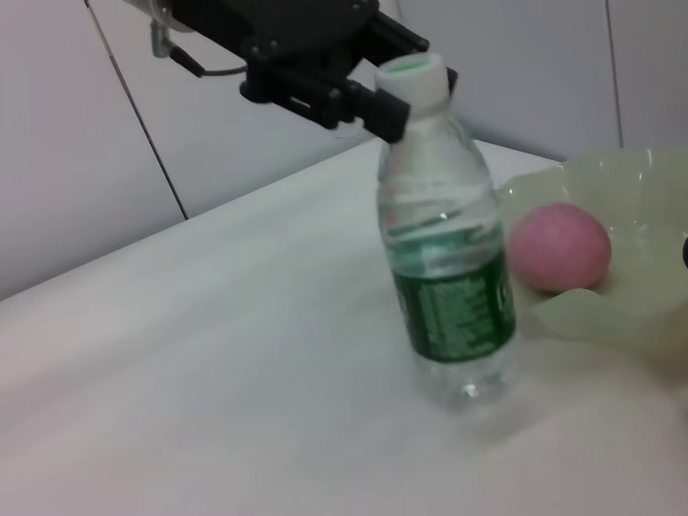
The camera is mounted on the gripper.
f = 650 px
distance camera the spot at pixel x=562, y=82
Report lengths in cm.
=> 60.1cm.
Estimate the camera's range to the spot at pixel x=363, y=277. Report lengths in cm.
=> 56.6cm.
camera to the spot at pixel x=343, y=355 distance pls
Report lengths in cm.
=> 47.6cm.
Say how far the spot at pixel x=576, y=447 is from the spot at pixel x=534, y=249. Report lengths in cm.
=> 13.9cm.
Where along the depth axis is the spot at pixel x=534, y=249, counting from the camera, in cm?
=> 43.5cm.
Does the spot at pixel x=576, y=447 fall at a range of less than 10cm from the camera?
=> Nope.
